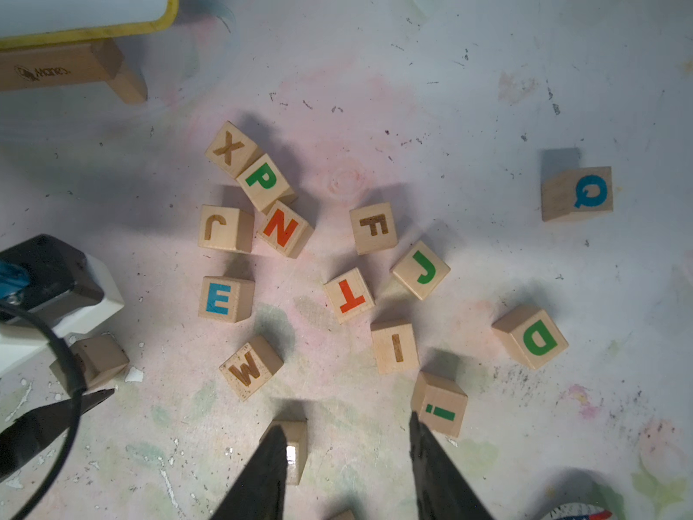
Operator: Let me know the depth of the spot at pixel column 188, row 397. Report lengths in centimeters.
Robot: Roughly 24.1 centimeters
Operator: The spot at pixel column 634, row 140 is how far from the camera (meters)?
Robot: Roughly 0.235 meters
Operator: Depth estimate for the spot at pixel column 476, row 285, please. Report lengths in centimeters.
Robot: Roughly 23.5 centimeters
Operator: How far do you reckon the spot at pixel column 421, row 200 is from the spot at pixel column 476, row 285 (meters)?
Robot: Roughly 0.077 meters
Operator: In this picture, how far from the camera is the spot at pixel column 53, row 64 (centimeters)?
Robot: Roughly 19.8 centimeters
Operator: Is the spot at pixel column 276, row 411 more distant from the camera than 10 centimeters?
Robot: Yes
